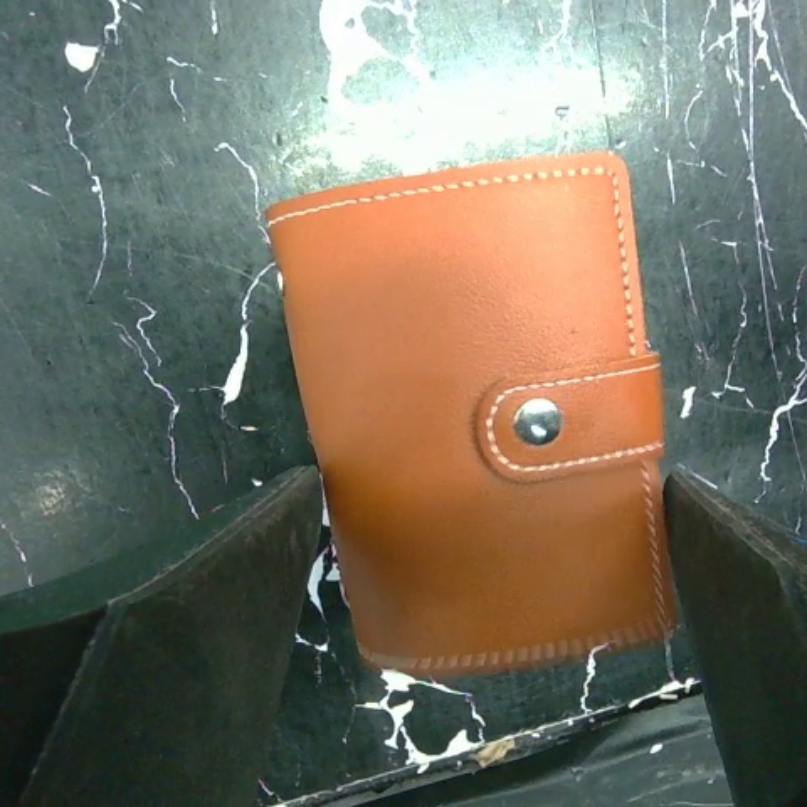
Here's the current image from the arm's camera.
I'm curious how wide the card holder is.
approx. 78 mm

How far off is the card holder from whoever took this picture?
approx. 135 mm

